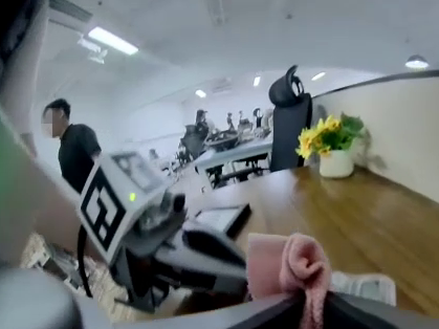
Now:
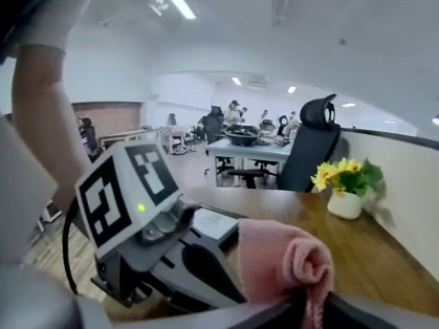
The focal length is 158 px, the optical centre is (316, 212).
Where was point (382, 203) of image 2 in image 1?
[372, 152]
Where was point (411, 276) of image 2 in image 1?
[419, 209]
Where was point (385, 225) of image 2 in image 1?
[380, 172]
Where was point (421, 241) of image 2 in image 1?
[420, 174]
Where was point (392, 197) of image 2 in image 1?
[380, 143]
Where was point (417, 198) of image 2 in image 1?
[403, 133]
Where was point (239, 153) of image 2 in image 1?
[226, 157]
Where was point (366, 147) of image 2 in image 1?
[339, 103]
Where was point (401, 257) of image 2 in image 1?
[405, 195]
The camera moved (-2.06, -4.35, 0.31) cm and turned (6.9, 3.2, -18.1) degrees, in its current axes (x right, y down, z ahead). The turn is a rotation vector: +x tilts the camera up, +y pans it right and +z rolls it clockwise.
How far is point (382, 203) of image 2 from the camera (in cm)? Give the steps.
Match in image 1: (372, 152)
Lens distortion: too large to triangulate
Depth ≈ 47.9 cm
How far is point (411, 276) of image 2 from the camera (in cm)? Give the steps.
Match in image 1: (419, 209)
Lens distortion: too large to triangulate
Depth ≈ 29.6 cm
